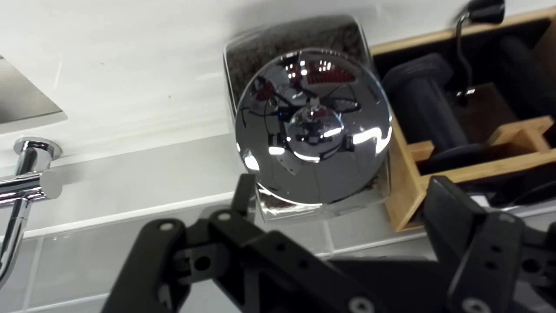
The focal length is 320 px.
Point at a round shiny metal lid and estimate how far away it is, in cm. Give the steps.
Location: (313, 118)
Endpoints: (313, 48), (313, 204)
Span in pixels = 204 - 48 = 156 px
Real span ~ 12.5 cm
Distance = focal length * real span / span in pixels = 320 * 12.5 / 156 = 25.6 cm
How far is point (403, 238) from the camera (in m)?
0.408
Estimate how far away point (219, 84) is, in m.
0.413
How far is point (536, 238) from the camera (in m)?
0.112
